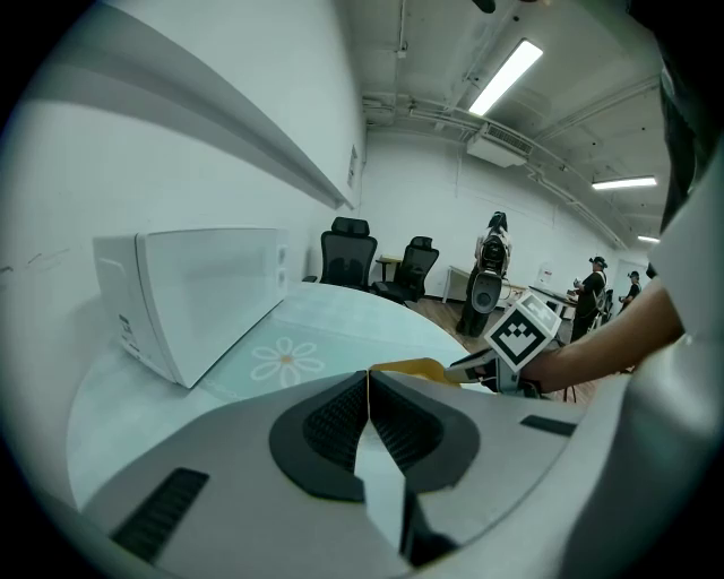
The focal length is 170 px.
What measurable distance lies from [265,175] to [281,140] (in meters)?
0.214

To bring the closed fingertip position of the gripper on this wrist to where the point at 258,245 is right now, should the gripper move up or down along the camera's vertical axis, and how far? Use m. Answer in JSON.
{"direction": "up", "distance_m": 0.156}

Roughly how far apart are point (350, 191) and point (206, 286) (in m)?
2.436

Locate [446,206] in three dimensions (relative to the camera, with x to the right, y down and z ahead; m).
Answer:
(1.481, -1.467, 2.730)

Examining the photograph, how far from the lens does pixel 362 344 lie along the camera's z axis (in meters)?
0.430

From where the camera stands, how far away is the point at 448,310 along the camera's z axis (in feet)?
9.068

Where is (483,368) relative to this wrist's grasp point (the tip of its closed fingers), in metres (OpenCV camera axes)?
(0.168, 0.065, 0.098)

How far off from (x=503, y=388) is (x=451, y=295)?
3.320 metres

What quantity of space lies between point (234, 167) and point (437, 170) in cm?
317.1

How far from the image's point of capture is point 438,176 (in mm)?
2602

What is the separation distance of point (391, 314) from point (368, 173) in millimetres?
2998

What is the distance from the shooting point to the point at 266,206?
874 millimetres

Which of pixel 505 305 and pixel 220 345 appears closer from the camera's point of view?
pixel 220 345

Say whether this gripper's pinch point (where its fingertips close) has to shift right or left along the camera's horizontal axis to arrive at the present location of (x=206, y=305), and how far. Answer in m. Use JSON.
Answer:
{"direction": "left", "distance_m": 0.272}

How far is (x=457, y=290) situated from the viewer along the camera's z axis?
3.076 metres

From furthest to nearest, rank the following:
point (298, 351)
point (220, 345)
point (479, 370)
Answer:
point (298, 351) > point (220, 345) > point (479, 370)

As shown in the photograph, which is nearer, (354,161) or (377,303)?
(377,303)

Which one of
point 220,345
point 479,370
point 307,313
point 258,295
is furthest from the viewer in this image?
point 307,313

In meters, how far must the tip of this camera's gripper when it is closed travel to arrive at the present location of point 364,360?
0.287

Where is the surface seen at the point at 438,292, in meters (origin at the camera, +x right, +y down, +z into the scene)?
(1.442, 0.087, 3.150)

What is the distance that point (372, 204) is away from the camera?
2858 mm

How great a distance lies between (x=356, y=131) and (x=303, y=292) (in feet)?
8.259

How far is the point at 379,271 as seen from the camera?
3.145m

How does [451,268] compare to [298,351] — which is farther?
[451,268]

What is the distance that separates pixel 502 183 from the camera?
2459 mm

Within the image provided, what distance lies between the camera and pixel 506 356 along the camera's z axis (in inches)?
6.70

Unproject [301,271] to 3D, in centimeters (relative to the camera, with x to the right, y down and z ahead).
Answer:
(-58.2, -14.9, 153.9)
